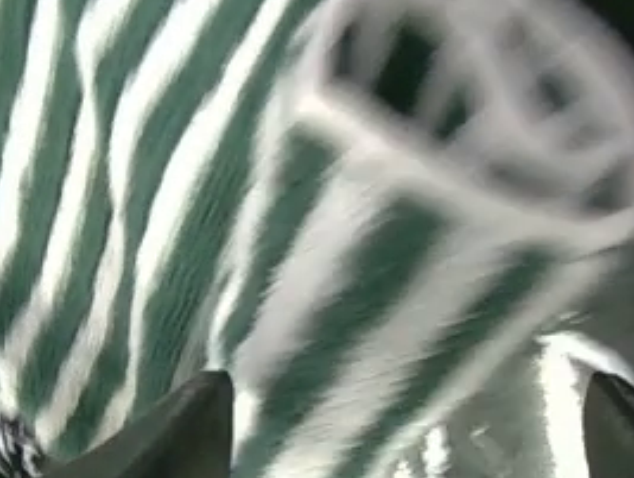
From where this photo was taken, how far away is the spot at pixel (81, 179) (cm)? About 22 cm
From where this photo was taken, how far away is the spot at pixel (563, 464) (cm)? About 22 cm
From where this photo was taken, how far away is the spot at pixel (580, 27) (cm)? About 16 cm
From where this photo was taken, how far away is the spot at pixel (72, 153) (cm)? About 21 cm
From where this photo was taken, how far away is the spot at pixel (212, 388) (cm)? About 14 cm
